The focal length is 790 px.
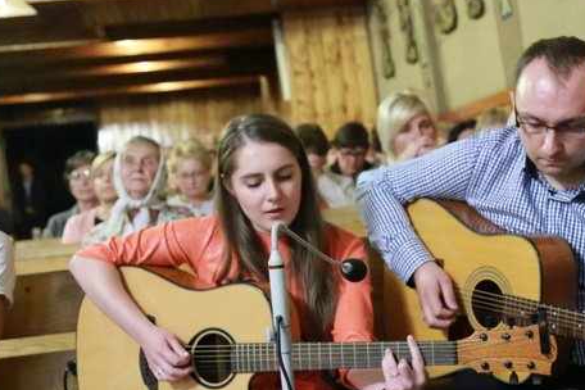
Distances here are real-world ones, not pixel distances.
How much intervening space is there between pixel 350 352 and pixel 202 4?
715cm

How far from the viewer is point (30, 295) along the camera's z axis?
2368 millimetres

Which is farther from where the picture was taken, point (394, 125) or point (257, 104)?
point (257, 104)

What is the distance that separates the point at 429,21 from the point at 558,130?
17.1 feet

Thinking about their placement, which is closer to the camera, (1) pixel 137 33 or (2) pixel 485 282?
(2) pixel 485 282

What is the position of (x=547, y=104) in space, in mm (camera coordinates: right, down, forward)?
(569, -202, 1750)

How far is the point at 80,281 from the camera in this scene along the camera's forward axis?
6.90 ft

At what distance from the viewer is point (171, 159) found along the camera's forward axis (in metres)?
4.87

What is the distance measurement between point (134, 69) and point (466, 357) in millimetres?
10004

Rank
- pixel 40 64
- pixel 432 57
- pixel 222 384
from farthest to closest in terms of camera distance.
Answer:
pixel 40 64 → pixel 432 57 → pixel 222 384

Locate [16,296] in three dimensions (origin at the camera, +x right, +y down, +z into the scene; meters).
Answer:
(-0.81, 0.30, 2.36)

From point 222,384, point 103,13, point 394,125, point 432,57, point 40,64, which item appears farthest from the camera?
point 40,64

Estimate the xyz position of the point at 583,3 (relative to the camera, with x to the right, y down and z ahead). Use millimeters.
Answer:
(1545, -1019, 4186)

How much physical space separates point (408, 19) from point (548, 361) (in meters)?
5.88

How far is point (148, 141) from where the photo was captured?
13.5 feet

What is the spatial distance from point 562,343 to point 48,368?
1.49 metres

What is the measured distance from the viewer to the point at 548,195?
1912 millimetres

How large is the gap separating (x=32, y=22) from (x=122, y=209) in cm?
553

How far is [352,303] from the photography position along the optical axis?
1.91 metres

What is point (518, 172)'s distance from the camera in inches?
77.8

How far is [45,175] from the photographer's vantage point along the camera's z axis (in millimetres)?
13345

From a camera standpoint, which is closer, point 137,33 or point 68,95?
point 137,33

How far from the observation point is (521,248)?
5.88 feet
